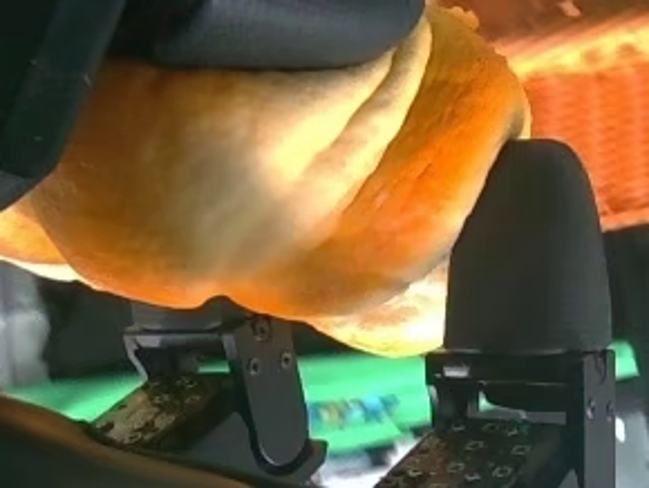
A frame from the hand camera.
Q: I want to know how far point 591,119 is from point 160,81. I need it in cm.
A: Just about 34.2 centimetres.
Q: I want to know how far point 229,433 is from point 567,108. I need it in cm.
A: Just about 31.2 centimetres.
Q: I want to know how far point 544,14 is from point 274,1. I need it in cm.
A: Just about 18.1 centimetres.
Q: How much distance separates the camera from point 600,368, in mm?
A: It's about 111 millimetres away.
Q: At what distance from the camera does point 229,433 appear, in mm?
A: Point 229,433 sits about 127 millimetres away.
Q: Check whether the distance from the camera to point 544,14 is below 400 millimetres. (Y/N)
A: Y.
